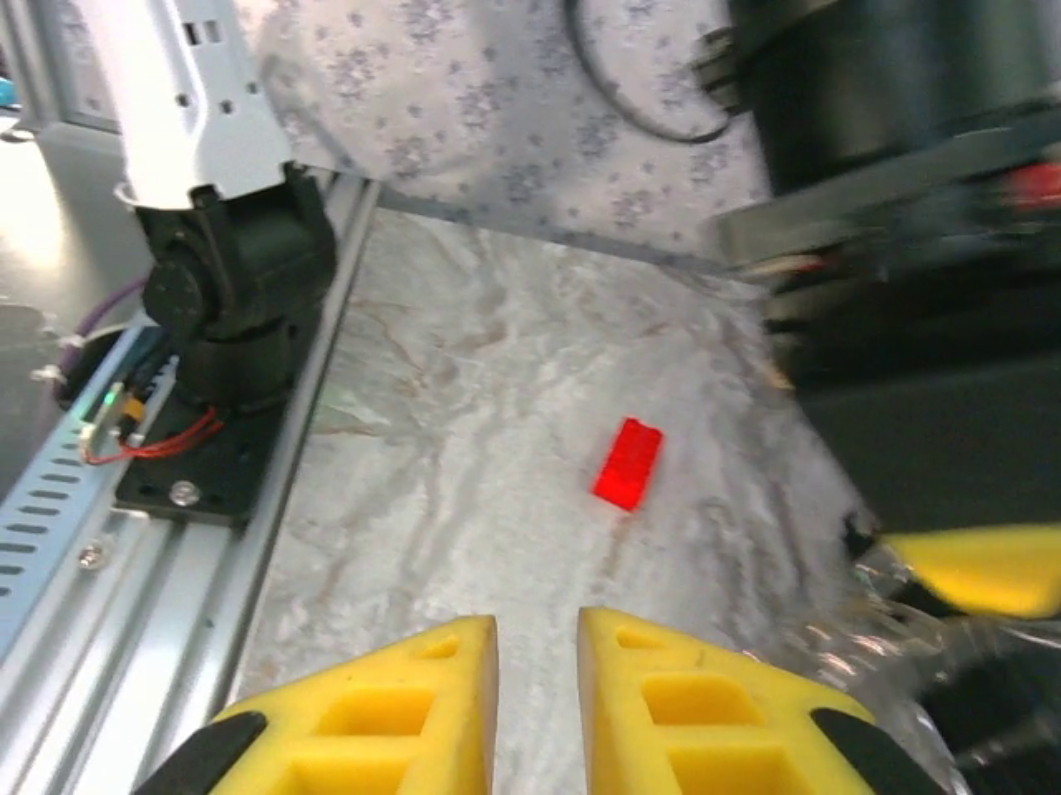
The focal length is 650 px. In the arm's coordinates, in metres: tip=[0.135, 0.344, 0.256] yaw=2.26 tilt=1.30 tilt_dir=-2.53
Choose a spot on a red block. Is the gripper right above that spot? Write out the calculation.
Red block: at (620, 484)
Spot straight below the gripper: below the picture
Offset right in the picture ≈ 0.115 m
Offset up in the picture ≈ 0.226 m
Picture right, in the arm's axes = (cos(yaw), sin(yaw)) = (cos(2.26), sin(2.26)) = (-0.636, 0.772)
Picture up, in the arm's axes = (-sin(yaw), cos(yaw)) = (-0.772, -0.636)
Move = offset right × picture right + offset up × picture up = 0.115 × (-0.636, 0.772) + 0.226 × (-0.772, -0.636) = (-0.248, -0.055) m
Target = tip + move = (0.135, 0.344) + (-0.248, -0.055) = (-0.113, 0.289) m
Length of the move = √((-0.248)² + (-0.055)²) = 0.254 m
Lined up (within 0.02 m)? 0.254 ≥ 0.02, so no
